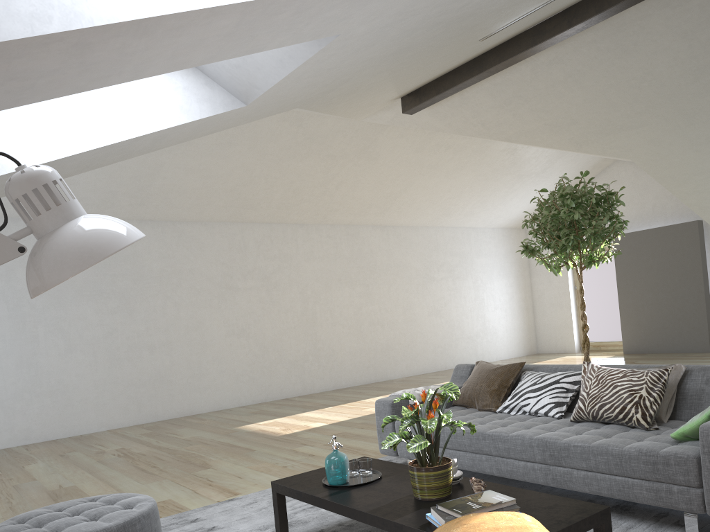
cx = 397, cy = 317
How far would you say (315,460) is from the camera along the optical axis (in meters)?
5.05

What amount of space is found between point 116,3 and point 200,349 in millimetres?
7551

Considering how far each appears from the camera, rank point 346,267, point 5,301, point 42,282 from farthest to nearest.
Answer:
point 346,267 → point 5,301 → point 42,282

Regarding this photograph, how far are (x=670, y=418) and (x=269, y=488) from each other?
2670 mm

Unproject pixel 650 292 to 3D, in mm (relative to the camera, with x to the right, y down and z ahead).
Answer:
(4559, -439, 11083)

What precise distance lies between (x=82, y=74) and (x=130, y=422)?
705 centimetres

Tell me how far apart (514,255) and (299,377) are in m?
5.82

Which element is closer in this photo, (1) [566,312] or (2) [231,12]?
(2) [231,12]

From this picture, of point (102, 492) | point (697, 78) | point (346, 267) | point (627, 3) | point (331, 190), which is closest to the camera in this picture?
point (102, 492)

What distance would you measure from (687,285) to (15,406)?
10208 mm

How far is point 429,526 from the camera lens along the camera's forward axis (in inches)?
90.5

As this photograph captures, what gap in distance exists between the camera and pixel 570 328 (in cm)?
1284

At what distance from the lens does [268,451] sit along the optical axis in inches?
222

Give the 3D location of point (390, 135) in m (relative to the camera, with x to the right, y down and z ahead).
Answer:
(-0.10, -2.51, 8.50)

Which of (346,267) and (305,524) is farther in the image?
(346,267)

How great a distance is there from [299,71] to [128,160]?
15.4ft

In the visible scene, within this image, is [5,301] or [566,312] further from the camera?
[566,312]

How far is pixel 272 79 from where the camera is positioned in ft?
11.2

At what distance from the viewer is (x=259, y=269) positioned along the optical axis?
9517mm

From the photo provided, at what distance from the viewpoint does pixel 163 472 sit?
516cm

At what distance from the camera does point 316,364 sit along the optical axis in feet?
33.0

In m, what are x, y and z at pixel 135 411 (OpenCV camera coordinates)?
(-3.52, 1.26, 8.26)

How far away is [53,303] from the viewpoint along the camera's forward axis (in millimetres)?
7728
